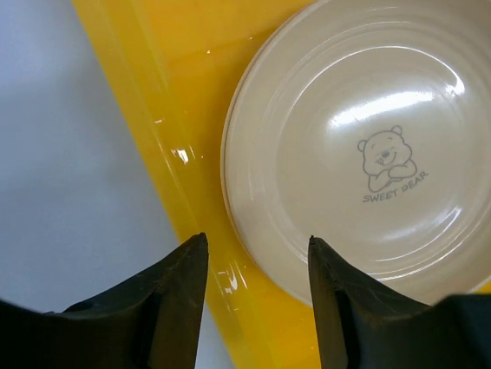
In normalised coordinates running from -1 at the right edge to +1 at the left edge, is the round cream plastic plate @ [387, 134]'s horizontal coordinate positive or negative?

Negative.

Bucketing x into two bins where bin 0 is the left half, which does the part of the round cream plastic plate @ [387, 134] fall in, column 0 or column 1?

Column 1.

